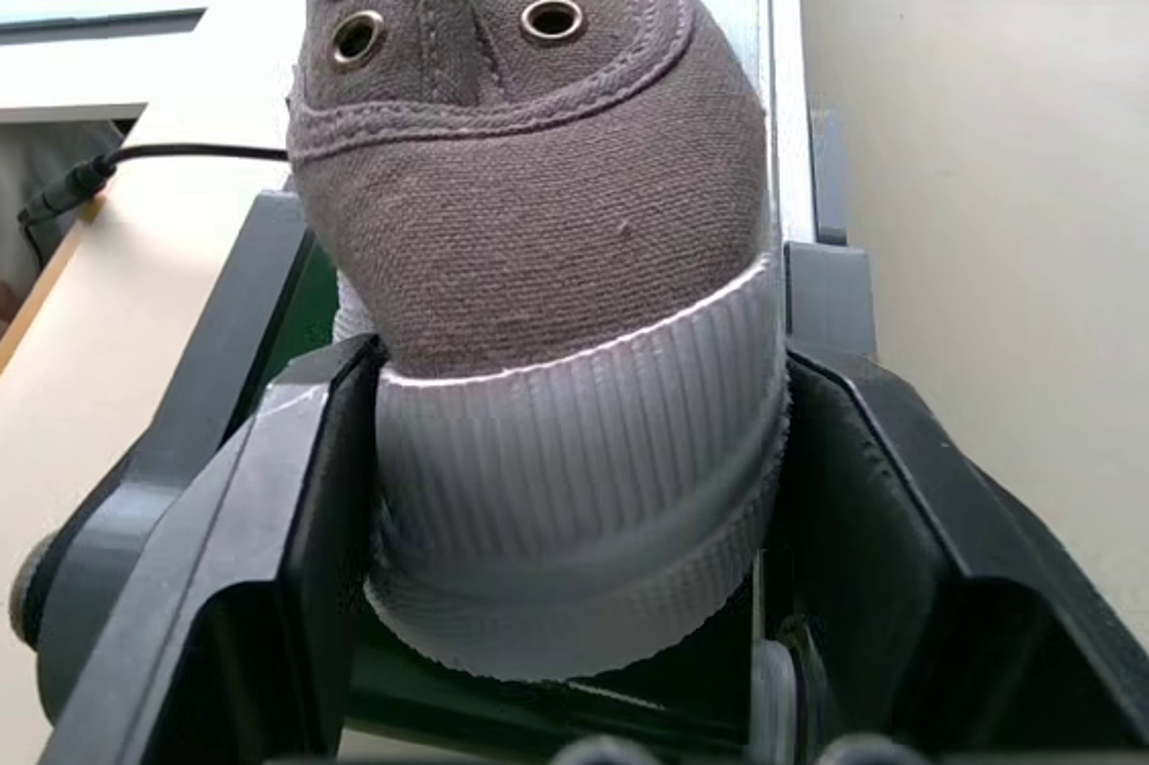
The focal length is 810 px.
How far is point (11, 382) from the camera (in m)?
0.207
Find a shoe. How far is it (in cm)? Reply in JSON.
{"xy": [541, 239], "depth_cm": 7.7}
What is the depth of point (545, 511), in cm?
7.6
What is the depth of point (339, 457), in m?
0.075
